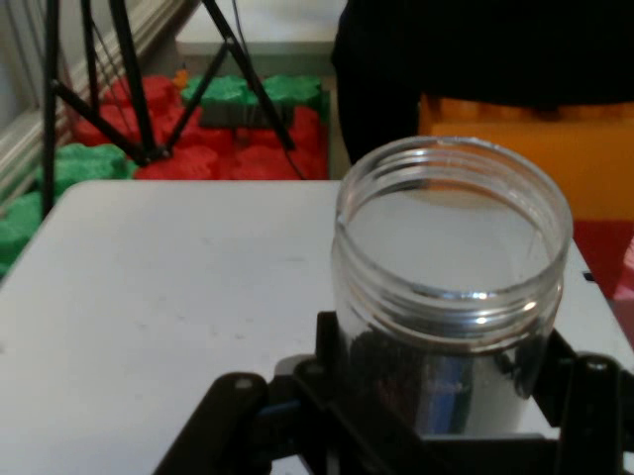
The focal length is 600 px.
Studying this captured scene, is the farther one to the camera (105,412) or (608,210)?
(608,210)

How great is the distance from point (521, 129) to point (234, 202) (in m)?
0.371

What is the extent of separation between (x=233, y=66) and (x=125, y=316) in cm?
72.9

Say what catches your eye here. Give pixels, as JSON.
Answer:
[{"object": "jar", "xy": [451, 298]}]

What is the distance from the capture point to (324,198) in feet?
2.364

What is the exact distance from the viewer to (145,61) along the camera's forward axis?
1506mm

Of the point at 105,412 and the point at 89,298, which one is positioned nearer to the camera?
the point at 105,412

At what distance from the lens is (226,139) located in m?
0.988

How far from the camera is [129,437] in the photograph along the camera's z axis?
1.499 feet

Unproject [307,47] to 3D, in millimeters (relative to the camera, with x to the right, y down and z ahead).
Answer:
(-18, -373, 1176)

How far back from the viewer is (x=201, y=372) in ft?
1.658

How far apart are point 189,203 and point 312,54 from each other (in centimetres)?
58.4

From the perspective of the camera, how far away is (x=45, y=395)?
0.491 metres

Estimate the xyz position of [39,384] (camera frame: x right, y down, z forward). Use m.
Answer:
(-0.230, 0.122, 0.501)

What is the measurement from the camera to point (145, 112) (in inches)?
34.05

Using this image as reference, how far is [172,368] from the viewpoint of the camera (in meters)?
0.510

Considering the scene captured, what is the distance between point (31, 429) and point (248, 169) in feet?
1.660

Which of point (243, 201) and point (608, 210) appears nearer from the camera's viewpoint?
point (243, 201)
